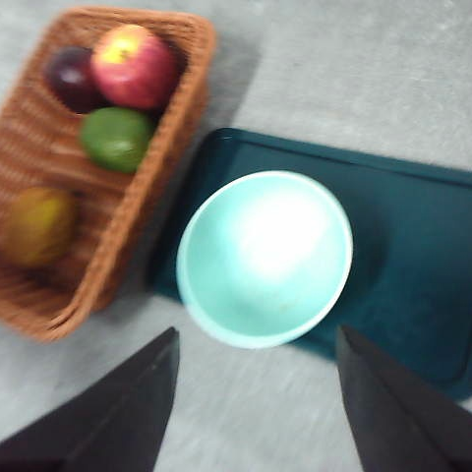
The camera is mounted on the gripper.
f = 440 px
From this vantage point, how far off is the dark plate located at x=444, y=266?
31.6 cm
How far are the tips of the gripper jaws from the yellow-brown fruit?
30.3 cm
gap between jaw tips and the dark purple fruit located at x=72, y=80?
35.2 cm
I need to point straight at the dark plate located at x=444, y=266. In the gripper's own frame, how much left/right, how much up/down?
right: 13.4 cm, down: 6.3 cm
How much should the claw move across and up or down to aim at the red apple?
left: 9.9 cm, up: 7.0 cm
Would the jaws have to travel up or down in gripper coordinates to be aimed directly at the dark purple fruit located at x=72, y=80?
up
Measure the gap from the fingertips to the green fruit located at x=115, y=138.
29.2 cm
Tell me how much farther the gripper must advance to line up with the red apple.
28.7 cm
